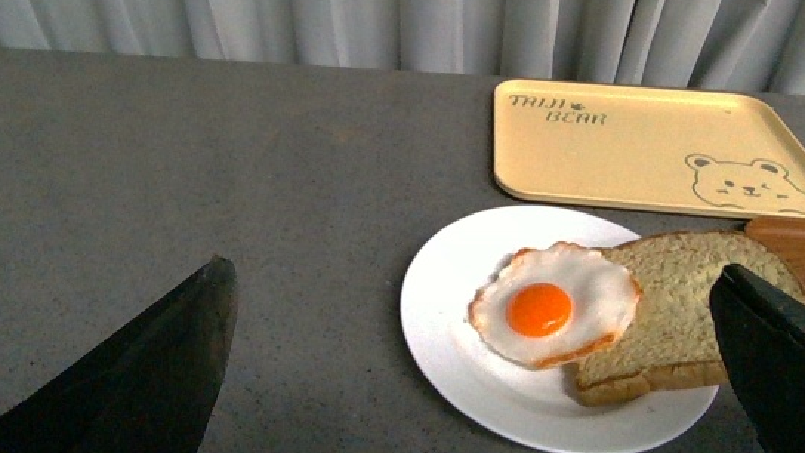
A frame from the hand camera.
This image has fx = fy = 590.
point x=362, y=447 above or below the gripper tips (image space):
below
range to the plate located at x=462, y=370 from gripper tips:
0.27 m
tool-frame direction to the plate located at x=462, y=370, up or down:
down
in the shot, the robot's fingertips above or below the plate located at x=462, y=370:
above
